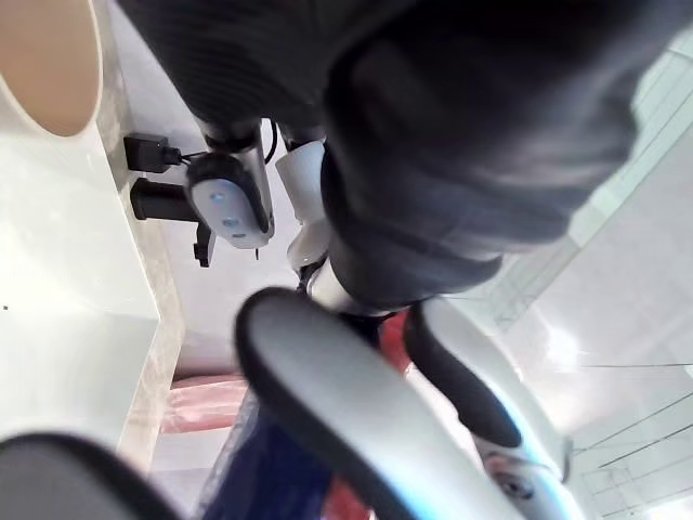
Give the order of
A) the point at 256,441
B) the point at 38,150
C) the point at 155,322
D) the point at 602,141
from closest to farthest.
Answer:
the point at 602,141, the point at 256,441, the point at 38,150, the point at 155,322

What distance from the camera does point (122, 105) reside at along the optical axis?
41.9 cm

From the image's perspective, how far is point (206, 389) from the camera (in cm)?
90.8

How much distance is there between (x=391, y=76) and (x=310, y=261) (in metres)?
0.083

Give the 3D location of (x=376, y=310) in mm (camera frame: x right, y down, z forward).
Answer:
(6, 11, 96)

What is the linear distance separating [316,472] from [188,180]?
88 millimetres

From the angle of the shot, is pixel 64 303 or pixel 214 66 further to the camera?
pixel 64 303

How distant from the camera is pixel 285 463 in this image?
2.79 inches

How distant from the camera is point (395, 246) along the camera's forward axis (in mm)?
70

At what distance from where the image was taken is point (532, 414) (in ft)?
0.307

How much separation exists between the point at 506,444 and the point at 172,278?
70.9cm

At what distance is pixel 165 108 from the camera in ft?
1.448

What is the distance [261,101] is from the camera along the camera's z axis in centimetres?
7.8

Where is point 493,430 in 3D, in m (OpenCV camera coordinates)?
(0.040, 0.046, 0.097)

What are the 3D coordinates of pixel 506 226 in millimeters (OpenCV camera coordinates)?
(30, -9, 66)

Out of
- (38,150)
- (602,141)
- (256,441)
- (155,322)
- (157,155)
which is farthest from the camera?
(155,322)

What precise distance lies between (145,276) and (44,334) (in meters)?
0.143

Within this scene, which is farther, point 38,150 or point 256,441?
point 38,150

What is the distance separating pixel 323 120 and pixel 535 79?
0.037 m

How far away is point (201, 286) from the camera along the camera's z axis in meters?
0.695

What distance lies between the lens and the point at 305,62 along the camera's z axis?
6.2 centimetres

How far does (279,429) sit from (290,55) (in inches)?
3.01

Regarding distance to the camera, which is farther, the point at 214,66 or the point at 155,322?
the point at 155,322
